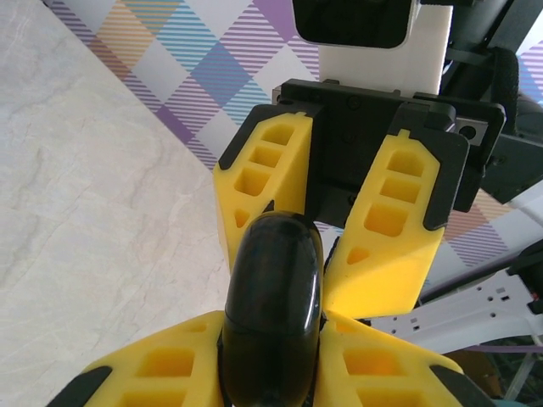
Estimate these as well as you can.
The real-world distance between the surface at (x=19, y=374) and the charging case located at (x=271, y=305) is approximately 33cm.
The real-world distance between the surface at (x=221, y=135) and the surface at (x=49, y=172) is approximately 36cm.
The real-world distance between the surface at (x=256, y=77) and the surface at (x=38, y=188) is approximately 41cm.
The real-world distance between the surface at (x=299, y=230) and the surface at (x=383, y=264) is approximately 3cm.
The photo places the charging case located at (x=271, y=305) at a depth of 6cm.
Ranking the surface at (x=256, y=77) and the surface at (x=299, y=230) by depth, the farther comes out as the surface at (x=256, y=77).
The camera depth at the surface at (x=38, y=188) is 38cm.
